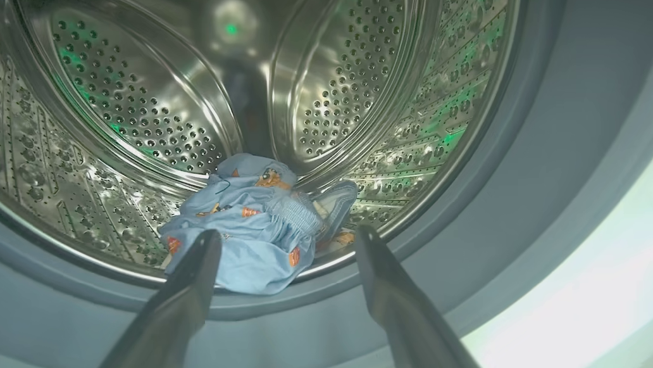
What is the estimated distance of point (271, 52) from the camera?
39.8 cm

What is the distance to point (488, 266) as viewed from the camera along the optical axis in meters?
0.152

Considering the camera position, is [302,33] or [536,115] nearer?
[536,115]

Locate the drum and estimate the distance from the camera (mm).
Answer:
(144, 85), 388 mm

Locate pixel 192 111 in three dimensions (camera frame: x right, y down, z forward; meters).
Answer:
(-0.183, -0.099, 0.413)

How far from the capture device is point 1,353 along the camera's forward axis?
0.112m

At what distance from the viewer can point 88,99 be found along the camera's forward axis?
0.359 meters

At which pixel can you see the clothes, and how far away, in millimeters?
(252, 238), 221 millimeters

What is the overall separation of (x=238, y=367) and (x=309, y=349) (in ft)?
0.135

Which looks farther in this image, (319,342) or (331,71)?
(331,71)

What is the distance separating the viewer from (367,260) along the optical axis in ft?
0.289

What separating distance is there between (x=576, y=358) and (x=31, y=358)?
28.7cm

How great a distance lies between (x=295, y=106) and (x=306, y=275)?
26.3 centimetres

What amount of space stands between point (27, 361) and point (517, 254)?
228mm

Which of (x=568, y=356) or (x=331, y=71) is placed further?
(x=331, y=71)

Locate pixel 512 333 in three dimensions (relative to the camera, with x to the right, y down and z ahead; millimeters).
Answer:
(101, 81, 169)

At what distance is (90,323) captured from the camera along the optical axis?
0.150 meters

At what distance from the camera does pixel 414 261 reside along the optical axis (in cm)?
19.0

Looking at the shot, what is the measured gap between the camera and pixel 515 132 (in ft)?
0.510
